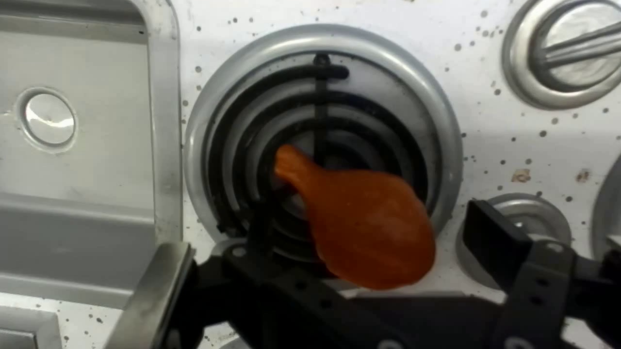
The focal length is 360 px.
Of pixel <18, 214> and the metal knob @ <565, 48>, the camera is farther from pixel <18, 214>.
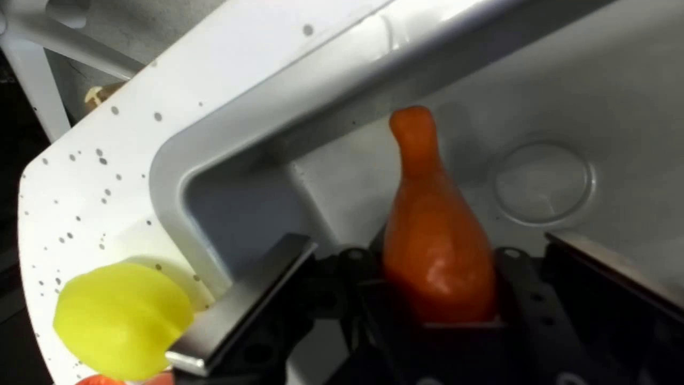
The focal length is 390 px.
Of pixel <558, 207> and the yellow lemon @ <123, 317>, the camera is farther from pixel <558, 207>.
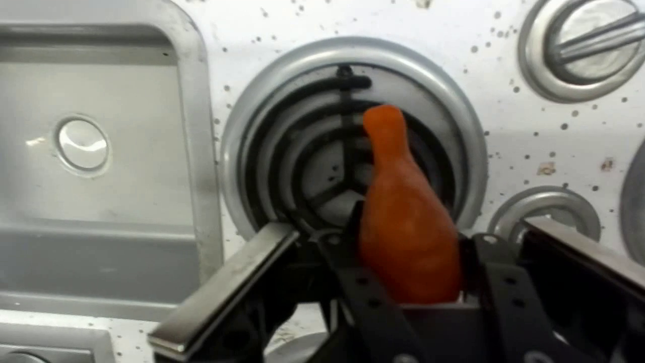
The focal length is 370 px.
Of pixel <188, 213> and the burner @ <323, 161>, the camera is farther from pixel <188, 213>.
